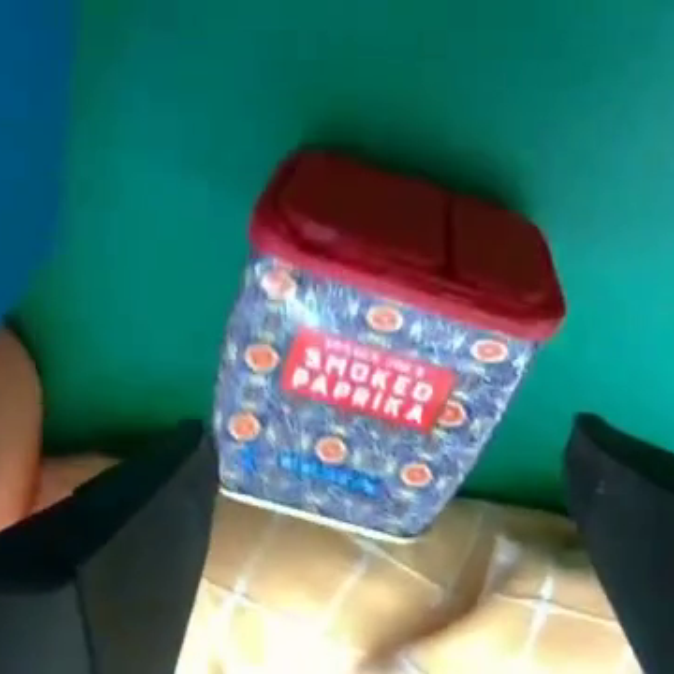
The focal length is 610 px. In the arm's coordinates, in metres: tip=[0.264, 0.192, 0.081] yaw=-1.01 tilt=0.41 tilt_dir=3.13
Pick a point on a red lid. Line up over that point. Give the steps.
Red lid: at (375, 225)
Spot straight below the gripper: (403, 386)
Gap right in the picture ≈ -0.010 m
Gap up in the picture ≈ 0.025 m
Picture right, in the arm's axes = (cos(yaw), sin(yaw)) = (cos(-1.01), sin(-1.01)) = (0.532, -0.847)
Picture up, in the arm's axes = (-sin(yaw), cos(yaw)) = (0.847, 0.532)
Move = gap right * picture right + gap up * picture up = -0.010 * (0.532, -0.847) + 0.025 * (0.847, 0.532) = (0.016, 0.022) m
Target = tip + move = (0.264, 0.192) + (0.016, 0.022) = (0.280, 0.214) m
Distance to move = sqrt(0.016^2 + 0.022^2) = 0.027 m
Already lined up (within 0.02 m)? 0.027 >= 0.02, so no
